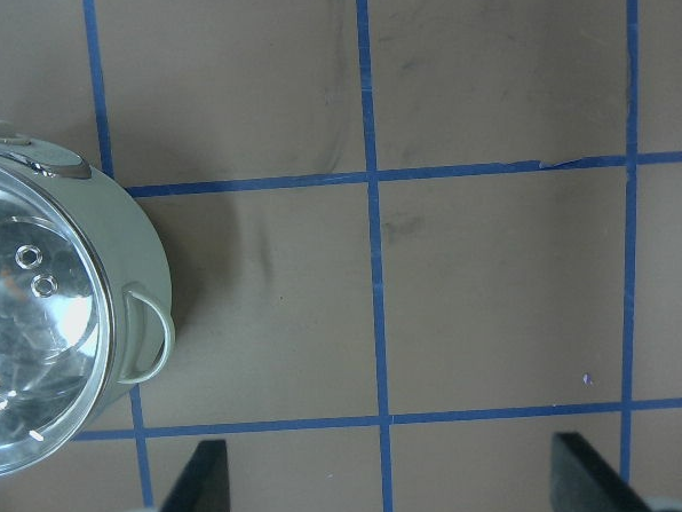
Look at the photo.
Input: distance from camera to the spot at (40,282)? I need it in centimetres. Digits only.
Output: 43.8
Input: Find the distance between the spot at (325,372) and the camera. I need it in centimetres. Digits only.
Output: 51.7
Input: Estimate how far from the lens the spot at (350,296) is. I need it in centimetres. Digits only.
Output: 50.4
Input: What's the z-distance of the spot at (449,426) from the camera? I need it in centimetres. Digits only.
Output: 52.2
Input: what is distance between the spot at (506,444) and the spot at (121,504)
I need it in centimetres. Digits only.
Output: 39.5
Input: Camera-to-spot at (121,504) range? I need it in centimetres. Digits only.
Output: 54.9
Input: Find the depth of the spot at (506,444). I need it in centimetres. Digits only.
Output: 52.3
